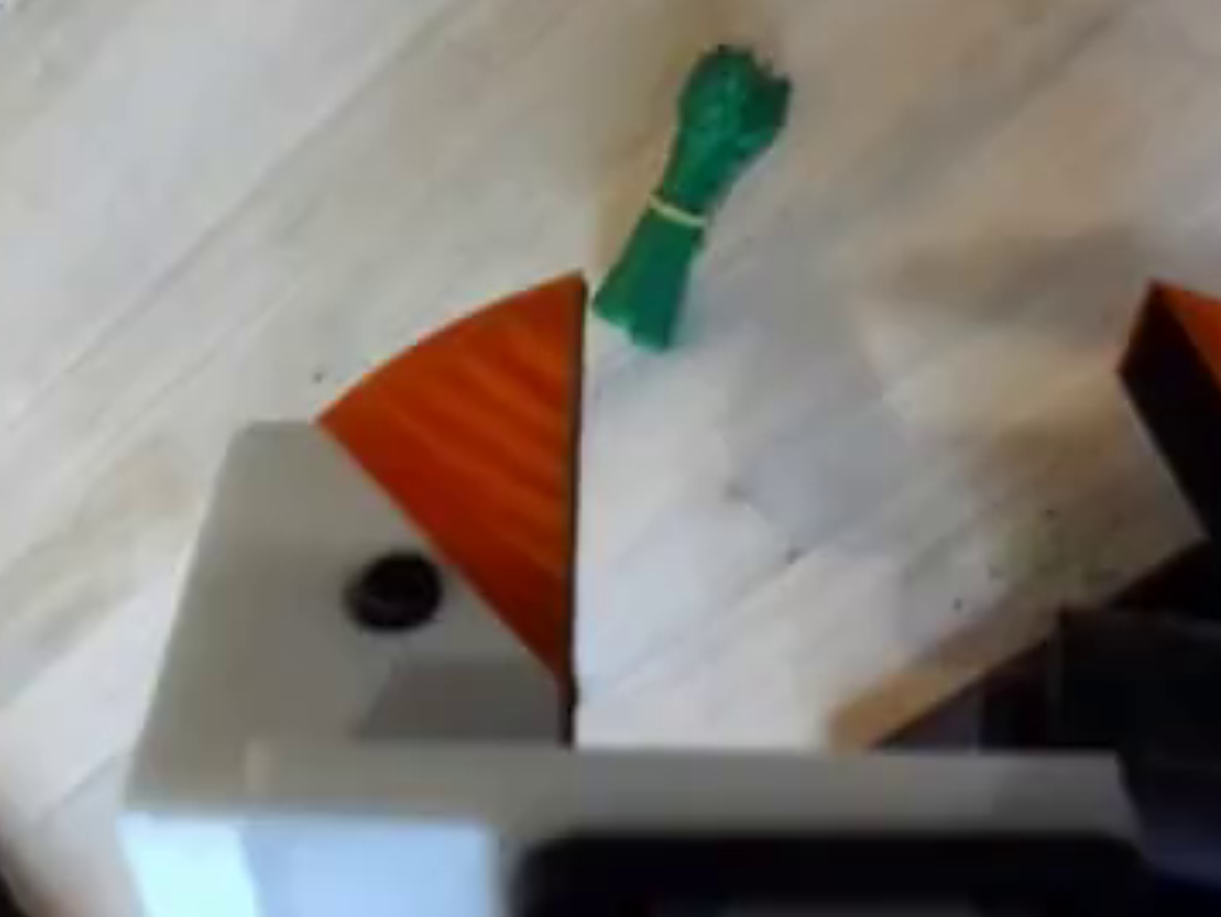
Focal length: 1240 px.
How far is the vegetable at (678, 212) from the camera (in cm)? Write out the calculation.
Real span ≈ 9.5 cm
Endpoints: (621, 328), (756, 58)
Apparent span = sqrt((756 - 621)^2 + (328 - 58)^2) = 302 px
Distance = focal length * real span / apparent span = 1240 * 9.5 / 302 = 39.0 cm
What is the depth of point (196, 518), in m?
0.48
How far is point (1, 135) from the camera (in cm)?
54.0
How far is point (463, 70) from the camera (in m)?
0.45
